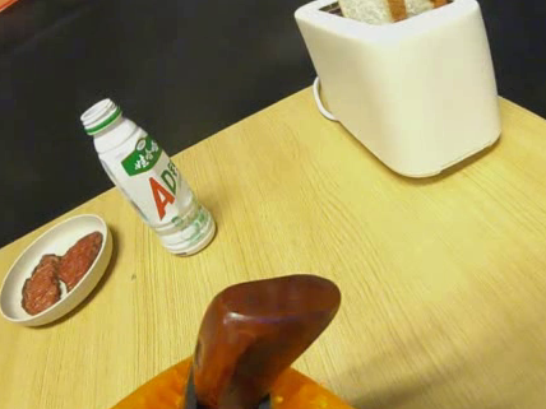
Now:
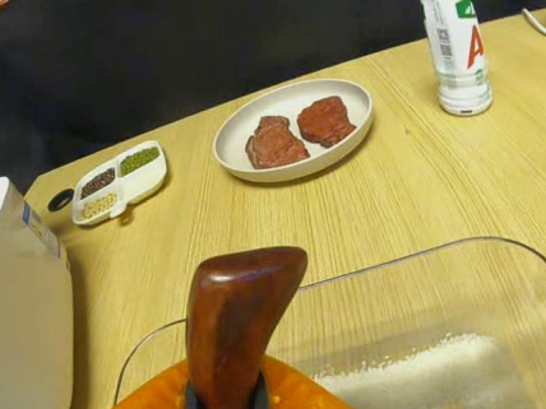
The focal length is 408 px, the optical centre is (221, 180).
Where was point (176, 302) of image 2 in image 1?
out of view
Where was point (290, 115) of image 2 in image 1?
[60, 254]
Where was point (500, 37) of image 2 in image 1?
[276, 125]
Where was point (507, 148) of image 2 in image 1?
[202, 299]
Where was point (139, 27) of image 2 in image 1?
out of view
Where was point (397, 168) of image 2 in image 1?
[110, 318]
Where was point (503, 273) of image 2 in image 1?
out of view
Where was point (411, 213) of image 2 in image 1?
[103, 369]
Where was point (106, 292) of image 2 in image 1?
out of view
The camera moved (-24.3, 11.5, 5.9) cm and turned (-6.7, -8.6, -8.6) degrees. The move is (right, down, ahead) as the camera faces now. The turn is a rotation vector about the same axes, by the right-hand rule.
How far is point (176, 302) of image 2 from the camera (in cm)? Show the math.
Same point in image 1: out of view, so can't triangulate
Depth by eye ≈ 35.5 cm
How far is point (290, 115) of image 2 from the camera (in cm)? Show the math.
Same point in image 1: (60, 254)
Lens distortion: too large to triangulate
Depth by eye ≈ 54.3 cm
